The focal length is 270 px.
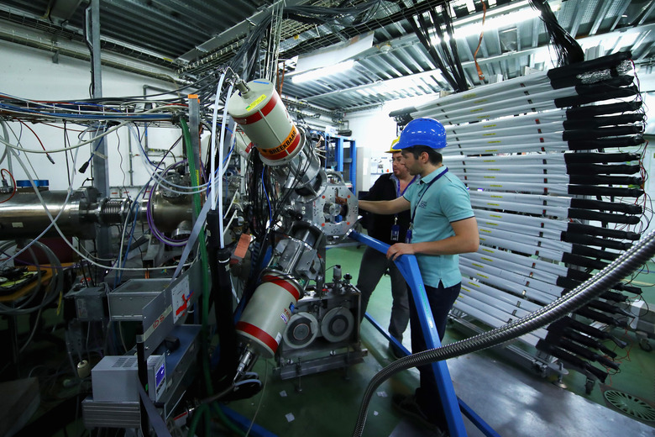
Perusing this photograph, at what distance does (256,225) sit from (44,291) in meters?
1.84

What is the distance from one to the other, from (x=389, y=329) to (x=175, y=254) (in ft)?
6.03

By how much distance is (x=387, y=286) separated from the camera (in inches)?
143

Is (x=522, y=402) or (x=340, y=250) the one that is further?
(x=340, y=250)

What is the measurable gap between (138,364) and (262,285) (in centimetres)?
63

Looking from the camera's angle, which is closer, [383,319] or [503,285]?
[503,285]

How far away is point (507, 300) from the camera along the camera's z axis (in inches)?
87.2

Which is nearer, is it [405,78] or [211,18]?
[211,18]

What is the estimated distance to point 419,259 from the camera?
1.50 meters

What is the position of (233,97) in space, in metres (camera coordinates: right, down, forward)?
(-0.40, -0.52, 1.14)

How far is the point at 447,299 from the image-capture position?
1.47m

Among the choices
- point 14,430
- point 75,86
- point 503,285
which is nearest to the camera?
point 14,430

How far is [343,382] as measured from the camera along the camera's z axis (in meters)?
1.95

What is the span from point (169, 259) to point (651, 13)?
4.88 meters

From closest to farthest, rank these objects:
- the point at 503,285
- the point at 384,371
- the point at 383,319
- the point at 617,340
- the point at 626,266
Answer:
the point at 626,266, the point at 384,371, the point at 617,340, the point at 503,285, the point at 383,319

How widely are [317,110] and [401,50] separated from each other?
3225 millimetres

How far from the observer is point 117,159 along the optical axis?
14.3ft

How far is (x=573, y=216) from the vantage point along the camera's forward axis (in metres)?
1.84

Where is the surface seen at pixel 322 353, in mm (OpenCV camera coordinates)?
(-44, 1086, 2166)

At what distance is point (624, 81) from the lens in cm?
152

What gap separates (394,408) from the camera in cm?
174

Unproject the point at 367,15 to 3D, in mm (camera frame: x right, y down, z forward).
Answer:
(344, -1751, 2320)

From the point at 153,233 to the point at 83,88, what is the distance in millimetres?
3928
